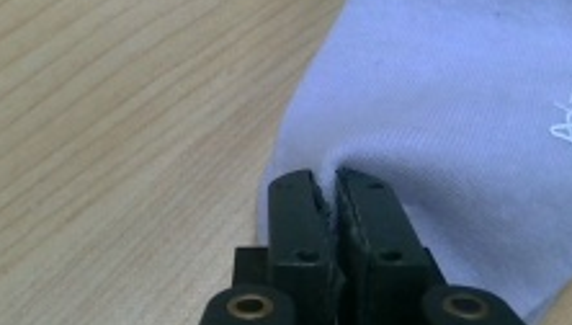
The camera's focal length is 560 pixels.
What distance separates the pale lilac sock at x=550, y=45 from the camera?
It's about 0.121 m away.

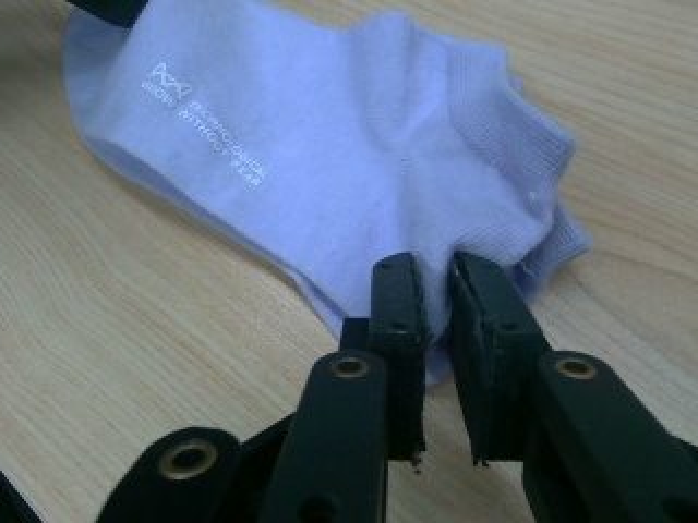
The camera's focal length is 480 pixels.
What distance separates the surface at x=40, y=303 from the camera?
It's about 0.148 m away.

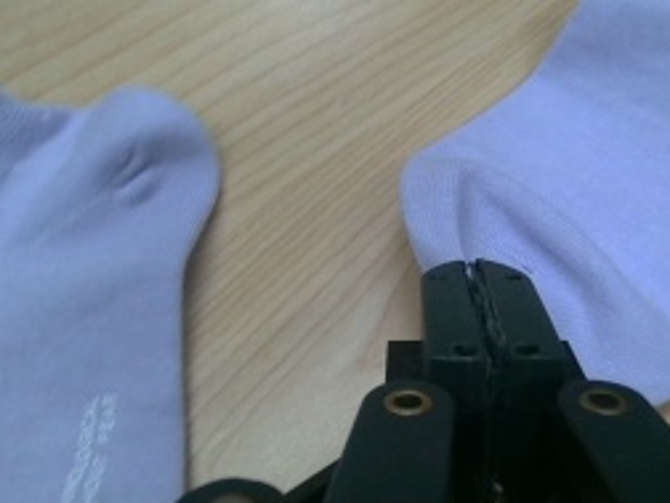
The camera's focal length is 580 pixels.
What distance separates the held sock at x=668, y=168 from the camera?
It's about 0.142 m away.

